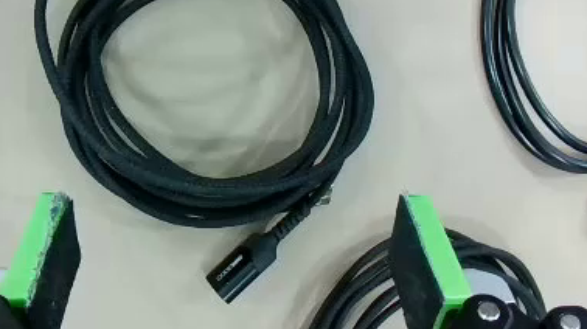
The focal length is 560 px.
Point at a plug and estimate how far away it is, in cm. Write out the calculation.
Position in the image: (252, 258)
Opposite edges: (216, 290), (274, 236)
Size in the image = √((274 - 216)² + (290 - 236)²) = 79 px
Real size ≈ 3.5 cm
Distance from the camera = focal length · real size / size in the image = 560 · 3.5 / 79 = 24.8 cm
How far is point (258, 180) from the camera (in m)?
0.24
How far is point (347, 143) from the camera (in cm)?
24.5
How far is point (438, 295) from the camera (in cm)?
10.3
